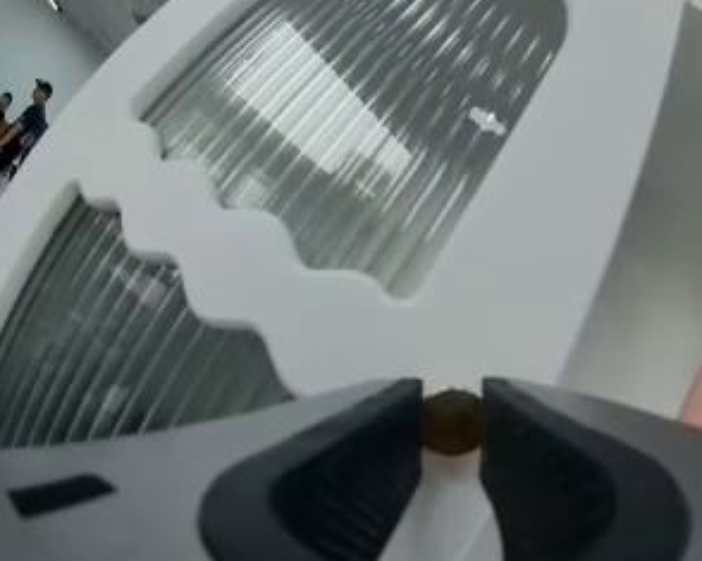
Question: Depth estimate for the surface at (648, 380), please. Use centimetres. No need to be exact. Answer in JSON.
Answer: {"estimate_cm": 29}

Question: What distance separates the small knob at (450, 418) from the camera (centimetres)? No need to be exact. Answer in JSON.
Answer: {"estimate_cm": 11}

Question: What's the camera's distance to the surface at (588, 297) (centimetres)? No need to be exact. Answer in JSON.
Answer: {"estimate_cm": 12}

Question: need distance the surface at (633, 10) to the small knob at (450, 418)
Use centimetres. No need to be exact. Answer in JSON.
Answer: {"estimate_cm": 24}

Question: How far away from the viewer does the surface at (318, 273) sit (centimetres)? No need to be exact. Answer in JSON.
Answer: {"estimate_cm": 14}

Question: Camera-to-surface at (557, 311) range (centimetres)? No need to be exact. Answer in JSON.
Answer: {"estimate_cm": 12}

